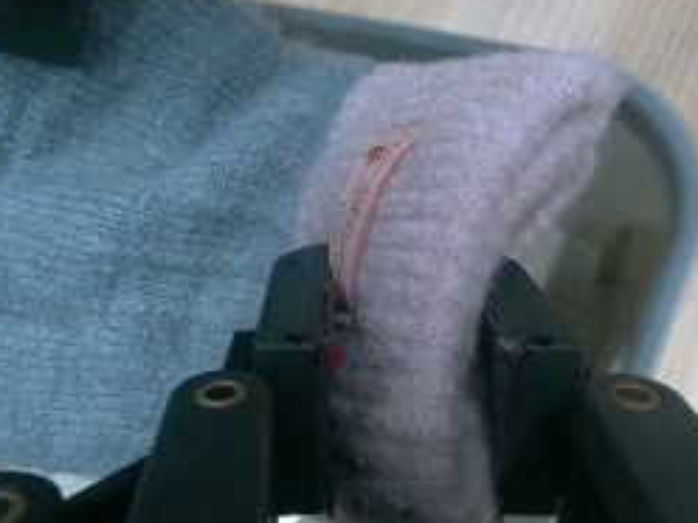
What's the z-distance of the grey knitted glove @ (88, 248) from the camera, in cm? 10.9 cm
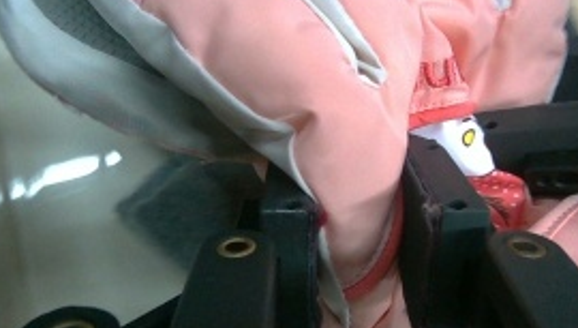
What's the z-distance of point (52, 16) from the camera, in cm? 8.2 cm
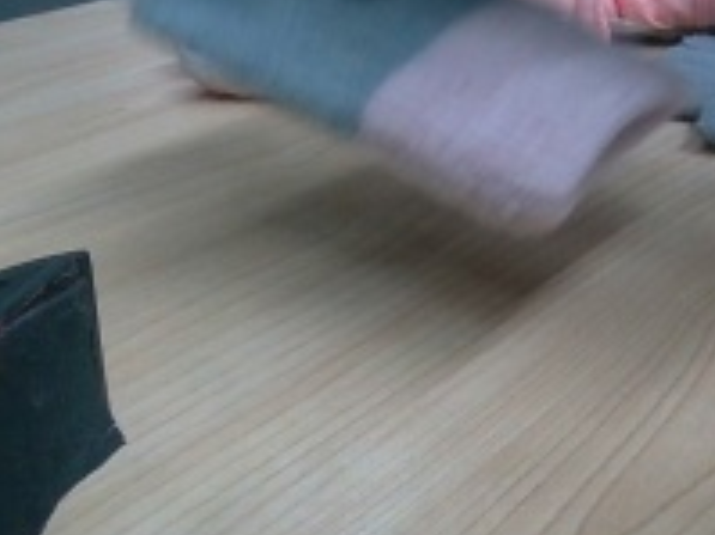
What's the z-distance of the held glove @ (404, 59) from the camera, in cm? 19.3 cm
